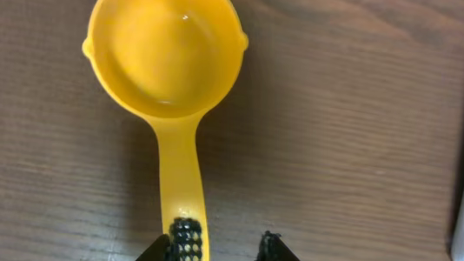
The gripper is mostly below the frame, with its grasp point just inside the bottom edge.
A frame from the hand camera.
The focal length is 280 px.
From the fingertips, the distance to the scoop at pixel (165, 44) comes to 0.108 m.
